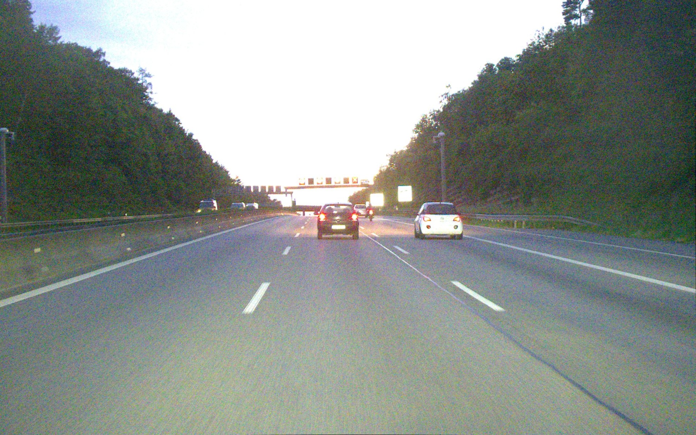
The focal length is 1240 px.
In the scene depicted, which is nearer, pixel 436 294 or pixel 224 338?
pixel 224 338

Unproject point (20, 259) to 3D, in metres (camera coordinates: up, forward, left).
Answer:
(-0.80, 21.68, 5.68)

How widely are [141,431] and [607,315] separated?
973 cm

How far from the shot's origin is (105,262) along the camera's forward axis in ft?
94.4

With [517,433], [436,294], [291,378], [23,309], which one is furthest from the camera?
[436,294]

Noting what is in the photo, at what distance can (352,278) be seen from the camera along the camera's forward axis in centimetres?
2355

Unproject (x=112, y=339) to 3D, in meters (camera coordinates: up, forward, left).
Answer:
(-1.37, 13.50, 2.53)

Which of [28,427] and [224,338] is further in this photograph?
[224,338]

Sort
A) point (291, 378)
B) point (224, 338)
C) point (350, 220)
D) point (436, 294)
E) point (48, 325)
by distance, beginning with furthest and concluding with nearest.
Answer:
point (350, 220) > point (436, 294) > point (48, 325) > point (224, 338) > point (291, 378)

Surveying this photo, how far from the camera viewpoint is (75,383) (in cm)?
1015

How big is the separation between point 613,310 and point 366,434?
9.89 meters

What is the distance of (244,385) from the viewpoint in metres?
10.2

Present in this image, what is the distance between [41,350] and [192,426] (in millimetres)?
4797

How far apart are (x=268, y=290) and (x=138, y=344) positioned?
7.27 metres

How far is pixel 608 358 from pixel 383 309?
558cm

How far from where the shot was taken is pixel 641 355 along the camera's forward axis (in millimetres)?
12408

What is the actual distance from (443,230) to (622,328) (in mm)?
32266

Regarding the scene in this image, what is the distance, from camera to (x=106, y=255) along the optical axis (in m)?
29.3

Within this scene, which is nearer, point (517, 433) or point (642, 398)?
point (517, 433)

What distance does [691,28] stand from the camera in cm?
7987

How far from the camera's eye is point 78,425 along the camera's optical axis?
27.4 feet

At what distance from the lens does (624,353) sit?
12.4 m

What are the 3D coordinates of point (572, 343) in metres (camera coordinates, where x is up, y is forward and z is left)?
(-1.38, 13.26, -2.43)
